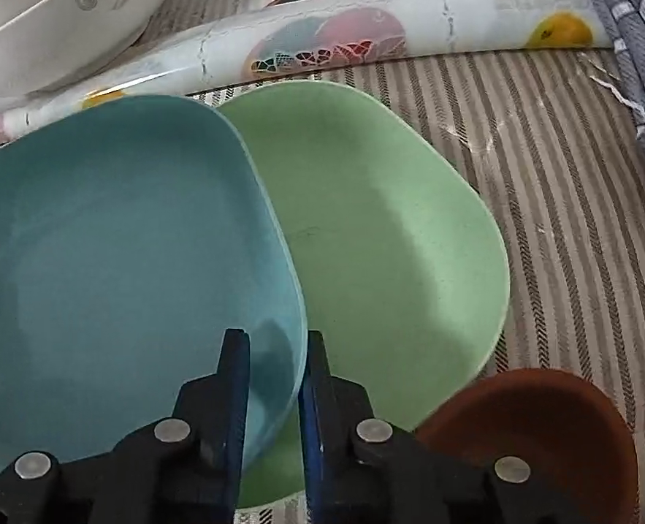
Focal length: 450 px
Measure how far the point at (29, 210) and the point at (474, 299) are from each other.
Options: 0.17 m | 0.36 m
0.17 m
Depth ordering question: the point at (584, 458) in front of the point at (18, 324) relative to the camera?
Options: Yes | No
Yes
Estimate the distance from the camera to the point at (29, 210).
Options: 0.10 m | 0.16 m
0.16 m
What's the camera's distance to the point at (19, 400)?
Options: 0.22 m | 0.14 m
0.14 m
Give me the range from the camera to the point at (620, 286).
Options: 0.15 m | 0.43 m | 0.74 m | 0.25 m
0.15 m
